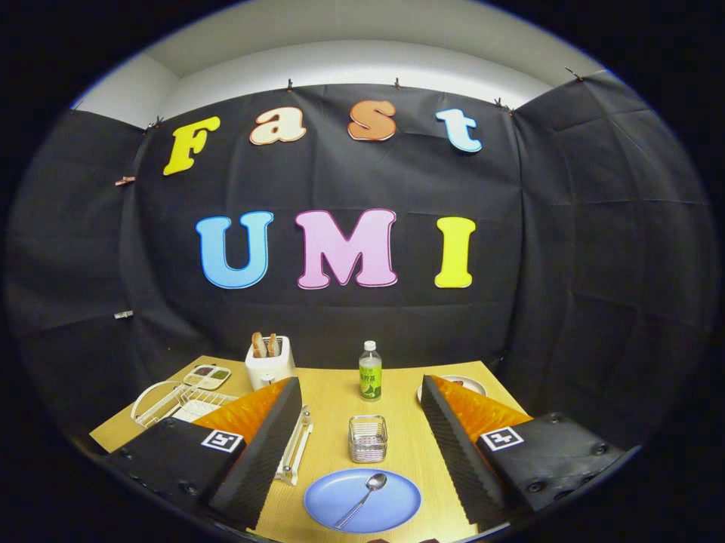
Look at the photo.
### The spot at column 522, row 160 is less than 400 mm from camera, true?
No.

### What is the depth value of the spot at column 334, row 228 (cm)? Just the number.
84.1

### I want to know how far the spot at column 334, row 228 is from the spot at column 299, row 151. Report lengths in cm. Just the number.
38.0

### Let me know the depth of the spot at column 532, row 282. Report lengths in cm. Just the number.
86.4

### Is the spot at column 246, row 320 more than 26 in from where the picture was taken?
Yes.

